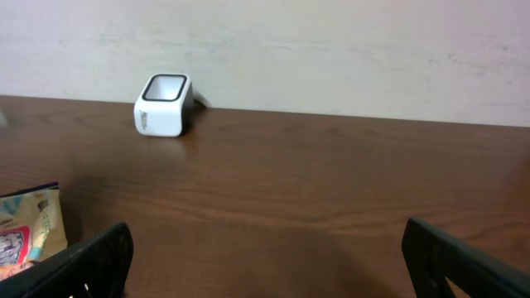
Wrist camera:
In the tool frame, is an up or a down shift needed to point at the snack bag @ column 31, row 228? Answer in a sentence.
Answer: In the tool frame, pointing straight at the snack bag @ column 31, row 228 requires the gripper to move down.
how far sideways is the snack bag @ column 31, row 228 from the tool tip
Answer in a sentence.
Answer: The TCP must translate sideways to align with the snack bag, by 233mm to the left.
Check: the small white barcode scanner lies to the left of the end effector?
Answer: yes
